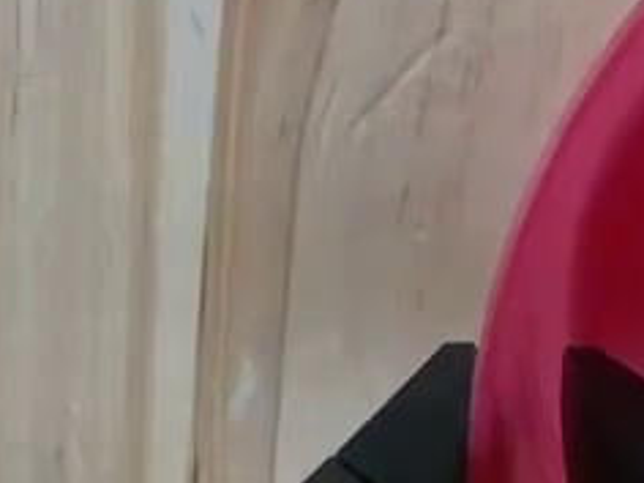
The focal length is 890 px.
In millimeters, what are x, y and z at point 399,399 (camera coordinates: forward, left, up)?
(86, -8, -15)

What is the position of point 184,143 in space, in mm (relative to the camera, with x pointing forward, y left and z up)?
(124, 18, 13)

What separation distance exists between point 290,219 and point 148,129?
0.023 metres

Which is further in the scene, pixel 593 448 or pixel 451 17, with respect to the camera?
pixel 451 17

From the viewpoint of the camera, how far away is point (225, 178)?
4.92 inches

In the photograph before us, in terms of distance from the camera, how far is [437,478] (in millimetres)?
70

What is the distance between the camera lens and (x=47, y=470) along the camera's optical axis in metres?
0.140

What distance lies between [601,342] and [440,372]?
4.0 centimetres

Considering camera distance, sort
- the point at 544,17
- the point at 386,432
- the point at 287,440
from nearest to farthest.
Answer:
the point at 386,432 → the point at 544,17 → the point at 287,440

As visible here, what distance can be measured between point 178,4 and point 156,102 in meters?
0.013

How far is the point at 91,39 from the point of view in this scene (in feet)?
0.401

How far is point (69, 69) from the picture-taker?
0.124 m

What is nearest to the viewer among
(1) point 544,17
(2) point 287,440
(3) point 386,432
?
(3) point 386,432

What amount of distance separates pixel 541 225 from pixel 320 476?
62 millimetres

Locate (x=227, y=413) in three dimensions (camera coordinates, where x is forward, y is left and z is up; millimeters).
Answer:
(134, 13, -26)

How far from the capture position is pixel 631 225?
0.394 feet

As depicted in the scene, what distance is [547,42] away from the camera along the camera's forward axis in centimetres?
11.5

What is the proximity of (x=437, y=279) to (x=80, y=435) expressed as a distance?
0.193 feet

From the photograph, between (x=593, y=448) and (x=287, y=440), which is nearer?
(x=593, y=448)

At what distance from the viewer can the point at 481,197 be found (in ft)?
0.398

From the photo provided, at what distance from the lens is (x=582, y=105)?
116mm

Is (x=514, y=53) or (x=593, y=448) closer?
(x=593, y=448)
